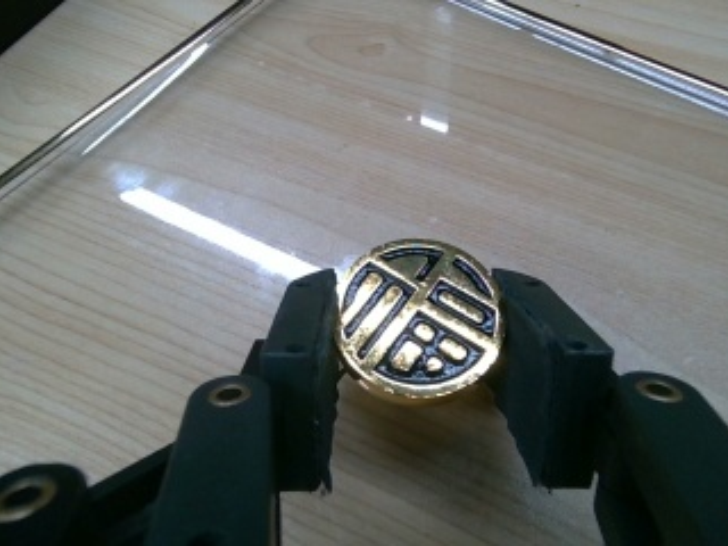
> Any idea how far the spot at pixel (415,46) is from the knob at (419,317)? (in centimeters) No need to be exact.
12 centimeters
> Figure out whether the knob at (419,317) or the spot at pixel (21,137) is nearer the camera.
the knob at (419,317)
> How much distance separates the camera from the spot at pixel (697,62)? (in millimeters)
160 millimeters
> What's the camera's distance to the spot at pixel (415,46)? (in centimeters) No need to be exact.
17 centimeters
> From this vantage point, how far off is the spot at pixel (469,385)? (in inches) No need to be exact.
3 inches
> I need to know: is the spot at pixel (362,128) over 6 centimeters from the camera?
yes
